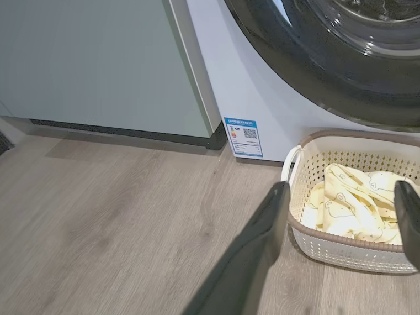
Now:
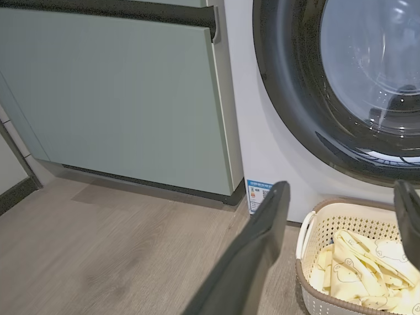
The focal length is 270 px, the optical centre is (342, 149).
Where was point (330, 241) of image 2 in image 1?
[322, 178]
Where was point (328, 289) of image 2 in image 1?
[321, 226]
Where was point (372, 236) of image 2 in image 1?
[366, 169]
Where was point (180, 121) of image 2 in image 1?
[133, 51]
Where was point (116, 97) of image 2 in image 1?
[55, 29]
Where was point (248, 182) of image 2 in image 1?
[225, 120]
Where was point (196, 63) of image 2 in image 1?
out of view
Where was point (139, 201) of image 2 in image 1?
[117, 152]
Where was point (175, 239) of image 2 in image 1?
[157, 187]
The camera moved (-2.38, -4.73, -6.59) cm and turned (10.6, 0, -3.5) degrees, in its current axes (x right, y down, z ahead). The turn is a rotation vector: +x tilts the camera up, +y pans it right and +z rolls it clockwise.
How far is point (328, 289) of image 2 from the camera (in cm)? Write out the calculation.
In image 1: (321, 226)
Lens distortion: small
With the camera's turn undone = (321, 226) rotated by (-10.6, 0, 3.5) degrees = (313, 282)
Shift in x = 313 − 328 = -15 px
Pixels from centre = 313 − 342 = -29 px
Depth = (focal length × move right − pixels from centre × move ahead) ÷ shift = (270 × (-2.38) − (-29) × (-6.59)) ÷ (-15) = (-642.6 − 191.11) ÷ (-15) = -833.71 ÷ (-15) = 55.6 cm
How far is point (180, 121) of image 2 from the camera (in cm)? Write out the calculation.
In image 1: (133, 51)
Lens distortion: too large to triangulate
Depth ≈ 55.2 cm
